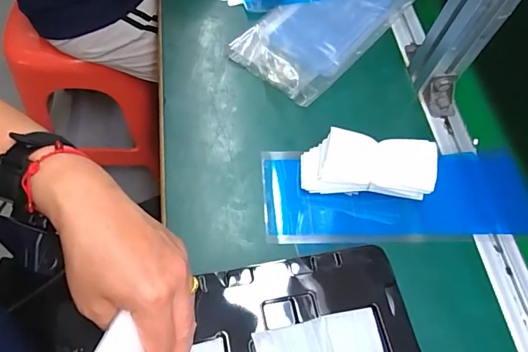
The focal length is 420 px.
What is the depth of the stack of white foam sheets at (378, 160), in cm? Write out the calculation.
Endpoints: (300, 158), (437, 167)
True span ~ 13.4 cm
Span in pixels = sqrt((437 - 300)**2 + (167 - 158)**2) = 137 px
Distance from the camera = focal length * true span / span in pixels = 420 * 13.4 / 137 = 41.1 cm
